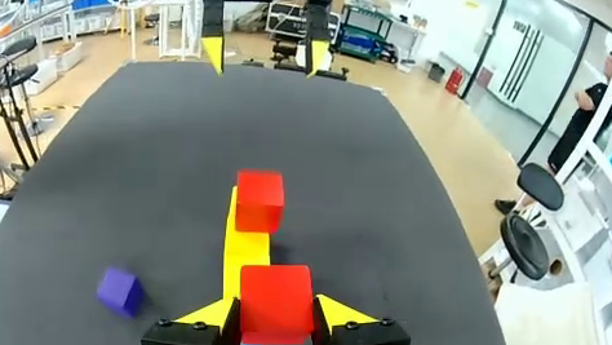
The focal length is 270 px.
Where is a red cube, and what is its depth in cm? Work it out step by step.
Position in the image: (258, 209)
Edges: (259, 171), (259, 231)
Size in pixels = 231 - 171 = 60 px
Physical size ≈ 4.1 cm
Depth = focal length * physical size / size in pixels = 270 * 4.1 / 60 = 18.4 cm
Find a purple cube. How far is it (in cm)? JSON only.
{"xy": [120, 293], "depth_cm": 18.9}
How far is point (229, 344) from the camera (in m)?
0.081
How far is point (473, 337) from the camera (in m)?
0.242
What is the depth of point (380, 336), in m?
0.068
